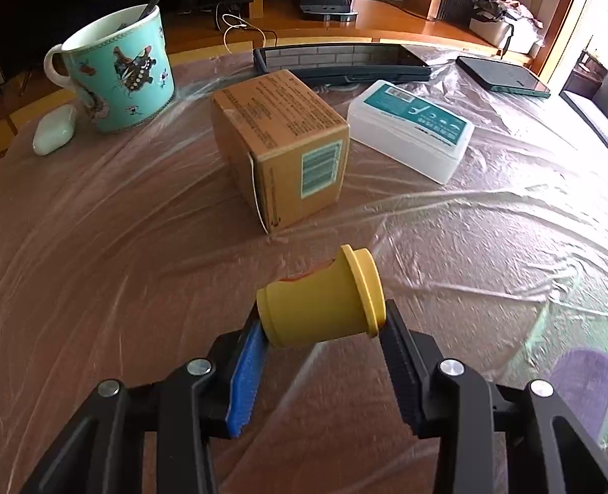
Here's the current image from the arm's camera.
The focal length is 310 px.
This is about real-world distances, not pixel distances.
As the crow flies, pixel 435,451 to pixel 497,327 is 72 mm.
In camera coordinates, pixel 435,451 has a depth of 106 mm.
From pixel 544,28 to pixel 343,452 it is 1836 mm.
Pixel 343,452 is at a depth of 108 mm.
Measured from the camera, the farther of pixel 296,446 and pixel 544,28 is pixel 544,28.
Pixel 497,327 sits 135 mm from the camera.
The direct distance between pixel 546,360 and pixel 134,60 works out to 315 mm.
